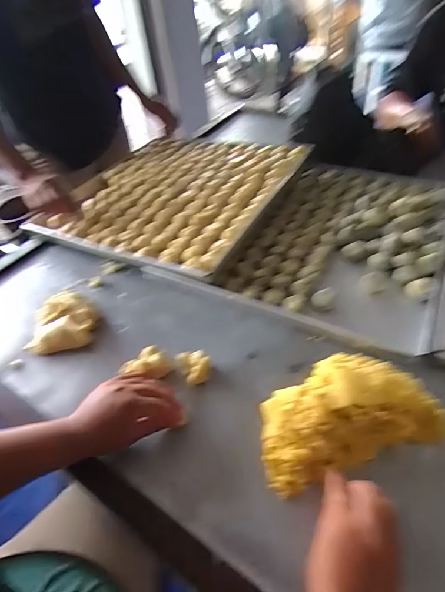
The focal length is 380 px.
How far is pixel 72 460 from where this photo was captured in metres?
0.461

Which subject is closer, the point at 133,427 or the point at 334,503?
the point at 334,503

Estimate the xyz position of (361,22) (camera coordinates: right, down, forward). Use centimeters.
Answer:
(77.0, -152.1, 205.4)

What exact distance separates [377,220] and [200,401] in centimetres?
49.8

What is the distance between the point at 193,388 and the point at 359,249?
40.9cm

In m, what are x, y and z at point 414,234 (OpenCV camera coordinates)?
(0.359, -0.116, 0.697)

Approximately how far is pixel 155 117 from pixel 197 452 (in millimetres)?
1065

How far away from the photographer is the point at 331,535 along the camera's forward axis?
366mm

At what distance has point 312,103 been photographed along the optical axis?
2.864 ft

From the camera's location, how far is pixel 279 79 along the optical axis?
1.471m

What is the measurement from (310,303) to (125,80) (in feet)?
3.012

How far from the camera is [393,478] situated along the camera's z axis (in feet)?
1.465

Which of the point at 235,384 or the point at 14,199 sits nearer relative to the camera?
the point at 235,384

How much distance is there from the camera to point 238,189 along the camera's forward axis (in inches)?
32.22

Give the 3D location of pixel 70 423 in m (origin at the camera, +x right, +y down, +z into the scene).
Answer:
(-0.185, 0.155, 0.463)

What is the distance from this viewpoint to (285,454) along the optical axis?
45.8 cm

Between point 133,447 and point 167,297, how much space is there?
0.877 feet

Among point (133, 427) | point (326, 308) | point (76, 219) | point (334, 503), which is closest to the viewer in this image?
point (334, 503)

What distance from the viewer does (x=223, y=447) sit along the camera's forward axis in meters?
0.498

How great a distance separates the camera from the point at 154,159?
987 millimetres

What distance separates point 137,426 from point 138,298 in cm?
27.3

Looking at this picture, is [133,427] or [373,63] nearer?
[133,427]

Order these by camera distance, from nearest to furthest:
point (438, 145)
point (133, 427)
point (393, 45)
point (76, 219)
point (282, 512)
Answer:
point (282, 512) → point (133, 427) → point (76, 219) → point (438, 145) → point (393, 45)
